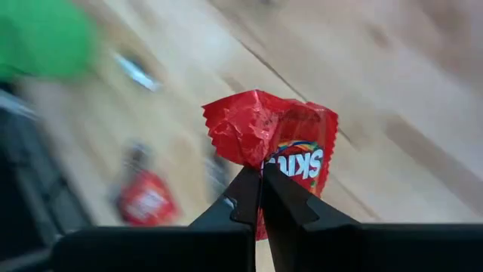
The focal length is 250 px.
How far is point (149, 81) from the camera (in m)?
0.331
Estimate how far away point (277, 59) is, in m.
0.252
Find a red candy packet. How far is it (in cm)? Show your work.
Position in the image: (270, 129)
Edges: (255, 167), (282, 99)
Size in pixels = √((282 − 255)² + (167 − 99)²) = 73 px
Real size ≈ 3.2 cm
Depth = focal length × real size / size in pixels = 250 × 3.2 / 73 = 11.0 cm
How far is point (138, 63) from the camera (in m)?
0.342
